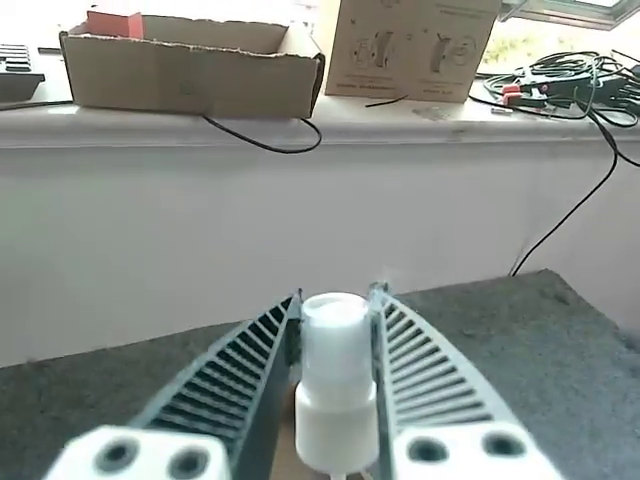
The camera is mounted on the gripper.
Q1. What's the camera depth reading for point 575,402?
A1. Approx. 51.5 centimeters

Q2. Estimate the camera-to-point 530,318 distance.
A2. Approx. 63.8 centimeters

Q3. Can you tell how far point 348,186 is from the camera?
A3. Approx. 50.6 centimeters

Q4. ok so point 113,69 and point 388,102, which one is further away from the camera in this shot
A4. Point 388,102

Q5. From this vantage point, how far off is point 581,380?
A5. Approx. 54.6 centimeters

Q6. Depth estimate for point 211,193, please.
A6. Approx. 44.3 centimeters

